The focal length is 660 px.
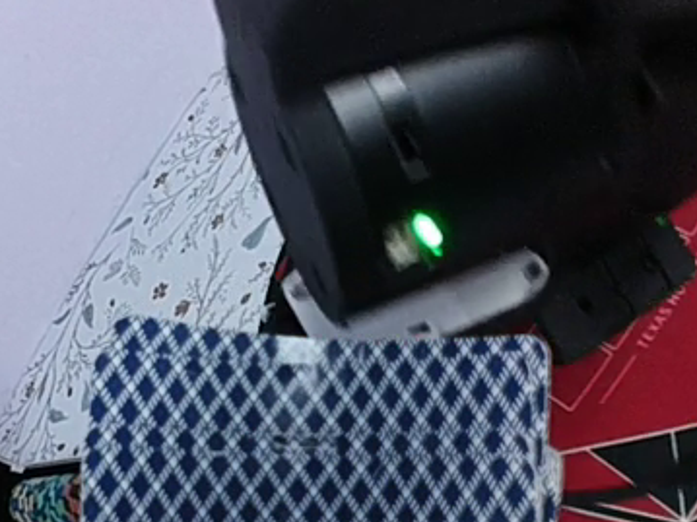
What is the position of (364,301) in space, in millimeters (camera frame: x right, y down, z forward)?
(2, 6, 105)

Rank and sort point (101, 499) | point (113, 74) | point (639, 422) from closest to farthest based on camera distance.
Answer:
1. point (101, 499)
2. point (639, 422)
3. point (113, 74)

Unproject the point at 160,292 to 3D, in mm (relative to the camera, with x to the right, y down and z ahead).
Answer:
(-154, 24, 526)

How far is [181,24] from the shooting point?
0.657 metres

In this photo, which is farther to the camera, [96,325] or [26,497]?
[96,325]

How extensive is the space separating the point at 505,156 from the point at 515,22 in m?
0.020

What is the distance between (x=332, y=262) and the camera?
9.8cm

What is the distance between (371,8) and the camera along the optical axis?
0.086 m

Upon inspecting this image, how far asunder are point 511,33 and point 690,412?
239 mm

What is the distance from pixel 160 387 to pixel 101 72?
1.992 feet

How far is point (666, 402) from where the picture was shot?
275 millimetres

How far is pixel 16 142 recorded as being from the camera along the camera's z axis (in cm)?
54.9

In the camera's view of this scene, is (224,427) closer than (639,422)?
Yes

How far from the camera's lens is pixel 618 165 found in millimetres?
104

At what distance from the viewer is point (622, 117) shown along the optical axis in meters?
0.100

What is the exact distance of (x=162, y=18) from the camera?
0.638 m

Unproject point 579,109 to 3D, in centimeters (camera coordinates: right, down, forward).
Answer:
(3.6, -2.4, 9.8)

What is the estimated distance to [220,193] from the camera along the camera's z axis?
1.818 feet

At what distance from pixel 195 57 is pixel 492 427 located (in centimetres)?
67.5

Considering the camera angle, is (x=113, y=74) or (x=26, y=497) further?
(x=113, y=74)

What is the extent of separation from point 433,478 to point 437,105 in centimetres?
5.2

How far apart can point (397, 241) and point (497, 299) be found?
31 mm

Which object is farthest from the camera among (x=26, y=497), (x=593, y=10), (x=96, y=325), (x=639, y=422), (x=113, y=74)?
(x=113, y=74)
